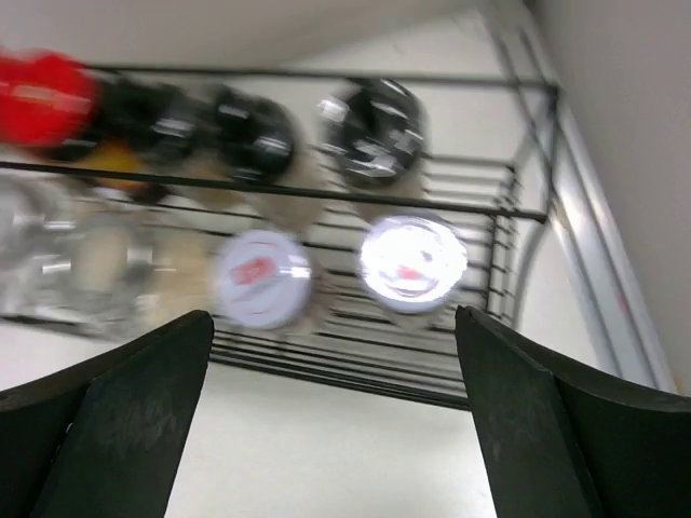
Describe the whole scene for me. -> A black wire rack holds small jars and bottles, some with black tops, one with a red top and others with pale or shiny lids. The surfaces around it are white and grey, and the left side of the view is quite blurry. Two dark gripper fingers reach in from the bottom of the picture.
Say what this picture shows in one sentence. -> A robot gripper's two dark fingers are in front of a black wire rack holding several small jars with lids.
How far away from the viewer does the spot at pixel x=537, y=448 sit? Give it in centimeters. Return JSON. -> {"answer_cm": 9}
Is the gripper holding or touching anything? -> No, the gripper's fingers are open with nothing held between them.
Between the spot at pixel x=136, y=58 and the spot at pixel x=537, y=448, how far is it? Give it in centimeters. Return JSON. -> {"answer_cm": 63}
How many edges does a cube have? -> A cube has twelve edges.
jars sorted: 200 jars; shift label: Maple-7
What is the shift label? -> Maple-7
